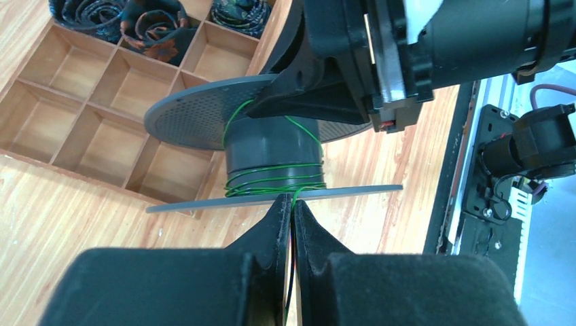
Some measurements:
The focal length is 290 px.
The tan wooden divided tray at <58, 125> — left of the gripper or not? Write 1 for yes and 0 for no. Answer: 1
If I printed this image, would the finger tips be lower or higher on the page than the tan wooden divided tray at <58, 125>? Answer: lower
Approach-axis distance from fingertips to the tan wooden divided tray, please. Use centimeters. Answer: 20.0
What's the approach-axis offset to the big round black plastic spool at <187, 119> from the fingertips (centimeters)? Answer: 7.1
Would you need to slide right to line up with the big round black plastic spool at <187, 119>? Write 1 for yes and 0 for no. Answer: 0
